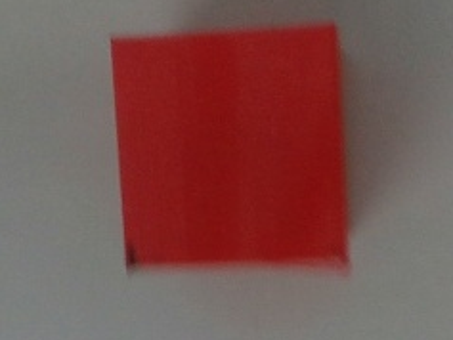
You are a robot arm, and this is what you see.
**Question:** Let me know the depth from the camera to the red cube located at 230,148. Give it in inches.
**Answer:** Approximately 7.3 in.

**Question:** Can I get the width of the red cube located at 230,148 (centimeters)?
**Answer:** It measures about 4.9 cm.

